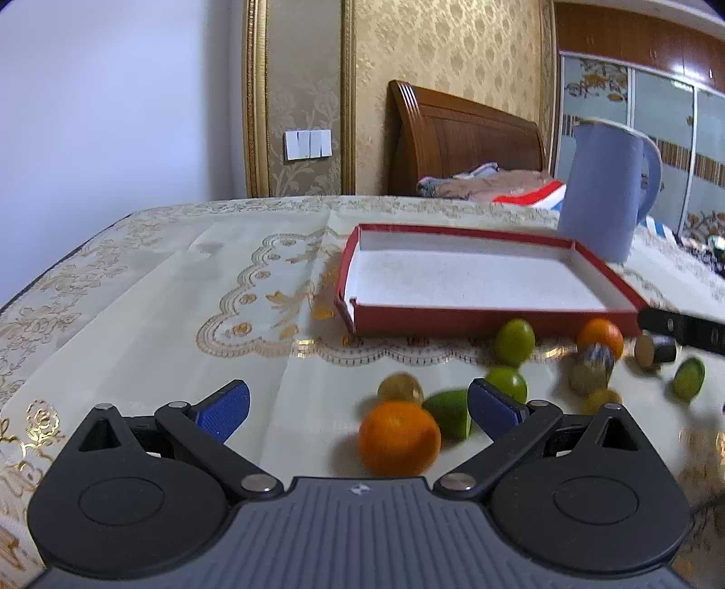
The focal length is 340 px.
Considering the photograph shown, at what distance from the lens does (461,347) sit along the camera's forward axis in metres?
0.263

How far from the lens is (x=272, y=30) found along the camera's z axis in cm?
71.8

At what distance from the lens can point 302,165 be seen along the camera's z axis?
38.88 inches

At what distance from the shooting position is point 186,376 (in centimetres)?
22.5

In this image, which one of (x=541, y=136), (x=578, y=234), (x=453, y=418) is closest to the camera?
(x=453, y=418)

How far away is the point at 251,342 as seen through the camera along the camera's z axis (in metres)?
0.265

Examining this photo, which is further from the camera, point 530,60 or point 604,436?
point 530,60

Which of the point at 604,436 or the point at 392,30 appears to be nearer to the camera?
the point at 604,436

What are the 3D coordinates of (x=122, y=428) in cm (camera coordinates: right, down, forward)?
(-6.3, 3.4, 7.0)

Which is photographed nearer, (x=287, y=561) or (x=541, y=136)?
(x=287, y=561)

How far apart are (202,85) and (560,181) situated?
6.738ft

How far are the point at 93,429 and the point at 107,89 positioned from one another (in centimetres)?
93.0

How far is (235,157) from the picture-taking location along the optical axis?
877 millimetres

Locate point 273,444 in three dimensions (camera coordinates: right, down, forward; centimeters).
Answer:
(-5.0, 8.3, 18.1)

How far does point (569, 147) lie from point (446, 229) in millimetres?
3621

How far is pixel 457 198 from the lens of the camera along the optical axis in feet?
3.686

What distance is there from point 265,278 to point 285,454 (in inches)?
8.97

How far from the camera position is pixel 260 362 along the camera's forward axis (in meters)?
0.244

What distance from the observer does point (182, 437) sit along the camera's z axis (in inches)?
2.84

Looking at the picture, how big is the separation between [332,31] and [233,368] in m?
1.102

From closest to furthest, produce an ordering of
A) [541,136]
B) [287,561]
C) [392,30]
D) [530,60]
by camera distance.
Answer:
[287,561]
[392,30]
[530,60]
[541,136]

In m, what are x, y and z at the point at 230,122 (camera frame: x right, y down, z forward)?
(-0.373, -0.517, 0.835)

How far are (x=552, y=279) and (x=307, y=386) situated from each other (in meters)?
0.324
